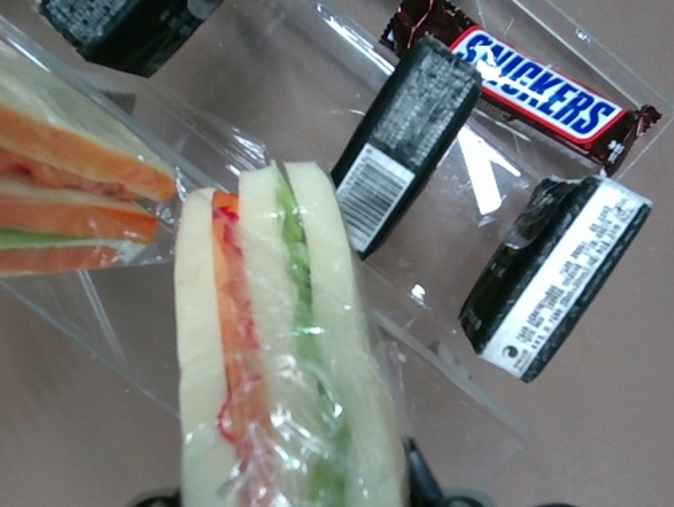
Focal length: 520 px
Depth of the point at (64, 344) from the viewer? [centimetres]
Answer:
34.8 centimetres
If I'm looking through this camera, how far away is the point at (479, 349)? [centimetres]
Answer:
18.3 centimetres
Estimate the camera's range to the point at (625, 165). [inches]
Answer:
11.8 inches
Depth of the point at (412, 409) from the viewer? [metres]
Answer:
0.327 metres
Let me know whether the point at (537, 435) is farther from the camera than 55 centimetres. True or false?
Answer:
false
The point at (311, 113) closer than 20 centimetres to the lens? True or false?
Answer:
false
